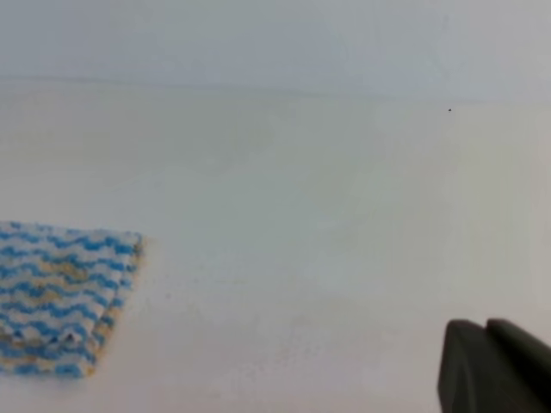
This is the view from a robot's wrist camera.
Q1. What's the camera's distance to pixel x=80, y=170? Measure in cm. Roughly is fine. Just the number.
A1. 49

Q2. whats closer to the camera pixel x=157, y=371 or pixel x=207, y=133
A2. pixel x=157, y=371

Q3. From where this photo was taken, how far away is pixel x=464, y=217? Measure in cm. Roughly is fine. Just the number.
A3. 48

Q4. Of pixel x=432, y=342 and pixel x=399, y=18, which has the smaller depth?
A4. pixel x=432, y=342

